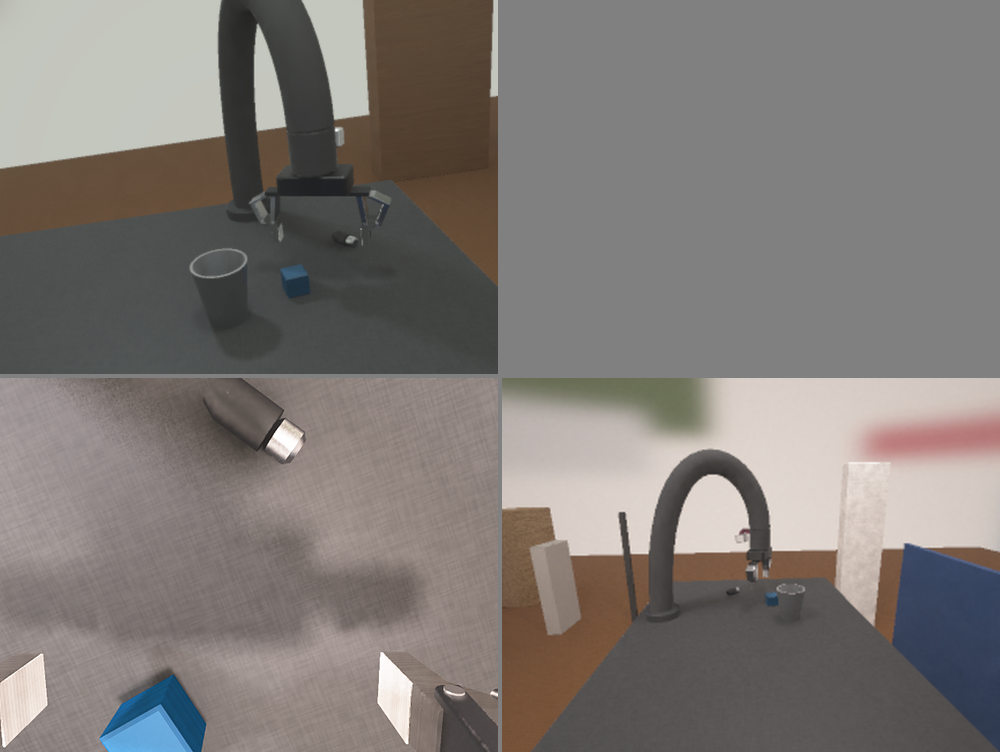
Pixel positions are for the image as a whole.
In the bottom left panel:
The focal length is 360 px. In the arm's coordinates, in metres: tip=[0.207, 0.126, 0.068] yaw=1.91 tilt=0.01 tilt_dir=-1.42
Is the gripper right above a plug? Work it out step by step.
Plug: at (253, 419)
Where the gripper would land: (223, 627)
Gap right in the picture ≈ 0.014 m
Gap up in the picture ≈ 0.090 m
Picture right, in the arm's axes = (cos(yaw), sin(yaw)) = (cos(1.91), sin(1.91)) = (-0.333, 0.943)
Picture up, in the arm's axes = (-sin(yaw), cos(yaw)) = (-0.943, -0.333)
Move = gap right × picture right + gap up × picture up = 0.014 × (-0.333, 0.943) + 0.090 × (-0.943, -0.333) = (-0.090, -0.017) m
New position = tip + move = (0.207, 0.126) + (-0.090, -0.017) = (0.117, 0.109) m
Length of the move = √((-0.090)² + (-0.017)²) = 0.092 m
Lined up (within 0.02 m)? 0.092 ≥ 0.02, so no
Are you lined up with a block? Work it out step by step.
Block: at (156, 721)
Where the gripper would land: (223, 627)
Gap right in the picture ≈ -0.025 m
Gap up in the picture ≈ -0.029 m
Picture right, in the arm's axes = (cos(yaw), sin(yaw)) = (cos(1.91), sin(1.91)) = (-0.333, 0.943)
Picture up, in the arm's axes = (-sin(yaw), cos(yaw)) = (-0.943, -0.333)
Move = gap right × picture right + gap up × picture up = -0.025 × (-0.333, 0.943) + (-0.029) × (-0.943, -0.333) = (0.036, -0.014) m
New position = tip + move = (0.207, 0.126) + (0.036, -0.014) = (0.243, 0.112) m
Length of the move = √(0.036² + (-0.014)²) = 0.039 m
Lined up (within 0.02 m)? 0.039 ≥ 0.02, so no
